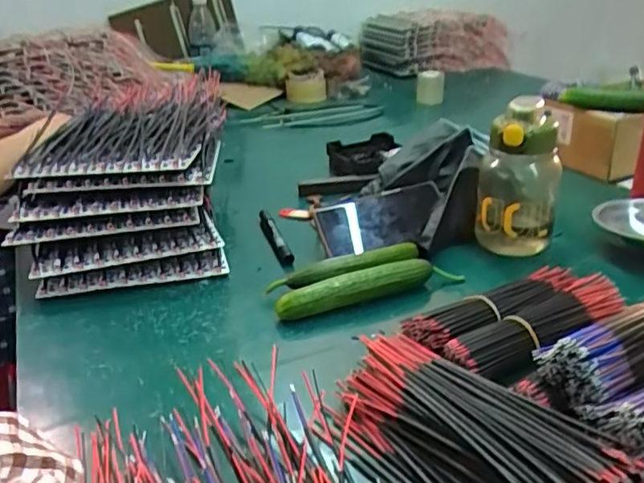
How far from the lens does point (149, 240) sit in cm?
62.0

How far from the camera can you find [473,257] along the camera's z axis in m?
0.672

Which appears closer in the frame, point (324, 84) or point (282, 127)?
point (282, 127)

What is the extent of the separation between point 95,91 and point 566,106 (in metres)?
0.866

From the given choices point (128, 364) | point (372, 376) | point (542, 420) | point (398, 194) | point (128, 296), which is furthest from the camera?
point (398, 194)

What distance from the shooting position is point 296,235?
76.3cm

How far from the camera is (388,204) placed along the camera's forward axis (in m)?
0.699

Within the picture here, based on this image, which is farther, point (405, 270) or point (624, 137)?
point (624, 137)

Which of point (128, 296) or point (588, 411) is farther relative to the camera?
point (128, 296)

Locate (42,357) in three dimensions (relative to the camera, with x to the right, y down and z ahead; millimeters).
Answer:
(-246, 102, 505)

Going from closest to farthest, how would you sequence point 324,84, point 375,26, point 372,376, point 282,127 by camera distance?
1. point 372,376
2. point 282,127
3. point 324,84
4. point 375,26

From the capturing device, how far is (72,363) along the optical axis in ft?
1.610

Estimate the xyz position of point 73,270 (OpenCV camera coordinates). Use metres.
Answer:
(-0.256, 0.030, 0.593)

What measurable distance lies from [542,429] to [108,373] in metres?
0.340

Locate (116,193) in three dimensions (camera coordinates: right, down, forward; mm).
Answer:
(-223, -52, 623)

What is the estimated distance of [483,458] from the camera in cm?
36.9

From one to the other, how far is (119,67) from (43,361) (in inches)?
31.89

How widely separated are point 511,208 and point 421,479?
354 mm

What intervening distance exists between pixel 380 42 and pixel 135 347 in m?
1.242

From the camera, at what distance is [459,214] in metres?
0.697

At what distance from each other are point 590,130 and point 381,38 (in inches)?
32.81

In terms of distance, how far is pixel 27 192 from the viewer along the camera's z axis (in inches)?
24.33

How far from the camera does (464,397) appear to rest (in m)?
0.402
